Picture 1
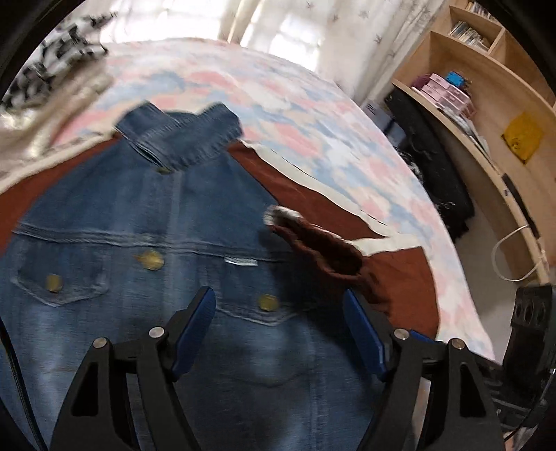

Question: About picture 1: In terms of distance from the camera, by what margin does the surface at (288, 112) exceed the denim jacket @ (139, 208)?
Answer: Roughly 26 cm farther from the camera.

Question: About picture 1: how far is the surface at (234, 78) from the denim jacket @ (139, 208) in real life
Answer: approx 47 cm

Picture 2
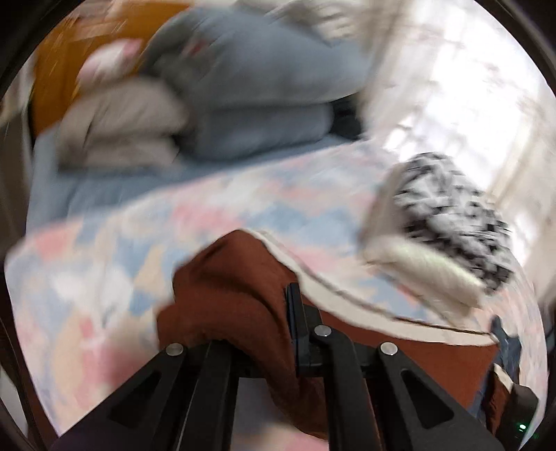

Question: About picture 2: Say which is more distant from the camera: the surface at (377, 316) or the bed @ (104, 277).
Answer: My answer is the surface at (377, 316).

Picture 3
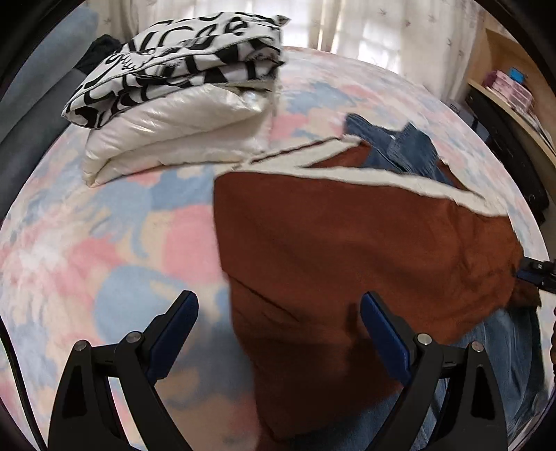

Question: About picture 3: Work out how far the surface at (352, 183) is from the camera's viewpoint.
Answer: I'd say 19 cm.

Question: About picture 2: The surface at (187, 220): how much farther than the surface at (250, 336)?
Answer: Something like 22 cm.

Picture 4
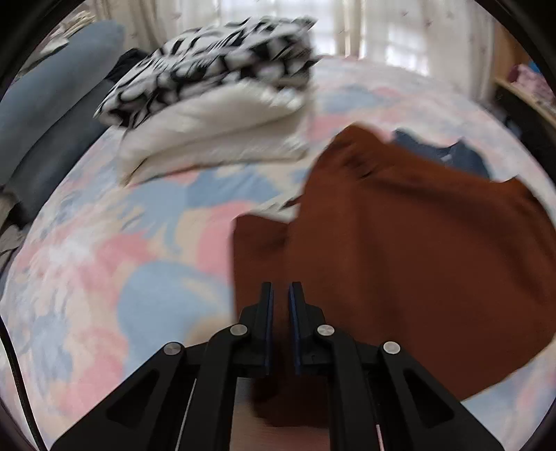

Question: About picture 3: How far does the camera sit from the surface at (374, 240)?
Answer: 16 cm from the camera.

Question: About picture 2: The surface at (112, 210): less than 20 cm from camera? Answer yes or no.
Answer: No.

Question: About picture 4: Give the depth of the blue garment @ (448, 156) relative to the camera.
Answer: The camera is 22 cm from the blue garment @ (448, 156).

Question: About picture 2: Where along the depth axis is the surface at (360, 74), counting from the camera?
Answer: Roughly 50 cm from the viewpoint.

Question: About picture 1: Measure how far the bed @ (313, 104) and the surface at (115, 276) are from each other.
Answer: Somewhere around 61 cm.

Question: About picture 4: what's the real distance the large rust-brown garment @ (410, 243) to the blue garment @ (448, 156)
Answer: About 21 cm apart.

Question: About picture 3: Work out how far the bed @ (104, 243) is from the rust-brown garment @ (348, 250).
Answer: I'd say 23 cm.

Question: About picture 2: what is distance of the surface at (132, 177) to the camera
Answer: 32 cm or so.

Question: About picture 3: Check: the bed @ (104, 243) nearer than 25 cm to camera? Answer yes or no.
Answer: Yes.

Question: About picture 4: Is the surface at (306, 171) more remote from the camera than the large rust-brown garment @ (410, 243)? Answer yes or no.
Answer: Yes.

